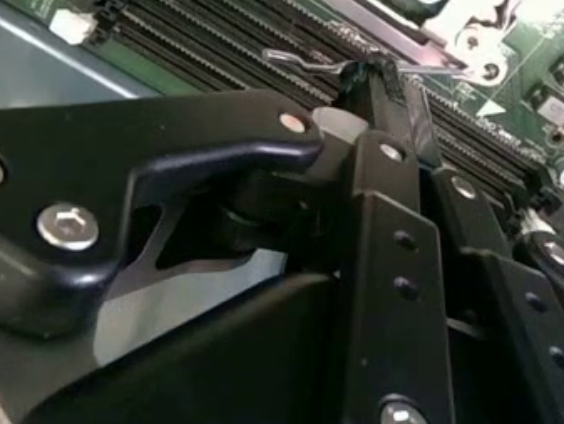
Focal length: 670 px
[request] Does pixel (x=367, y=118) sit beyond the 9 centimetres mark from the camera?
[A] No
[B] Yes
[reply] B
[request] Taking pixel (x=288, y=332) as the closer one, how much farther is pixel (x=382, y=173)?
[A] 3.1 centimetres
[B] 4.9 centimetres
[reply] A
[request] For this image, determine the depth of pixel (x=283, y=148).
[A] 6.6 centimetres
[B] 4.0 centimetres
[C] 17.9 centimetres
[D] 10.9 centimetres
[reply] D
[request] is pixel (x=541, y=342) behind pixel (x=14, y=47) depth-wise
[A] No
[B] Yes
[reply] A
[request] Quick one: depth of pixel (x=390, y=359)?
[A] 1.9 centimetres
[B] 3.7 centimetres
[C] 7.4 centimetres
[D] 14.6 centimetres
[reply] C
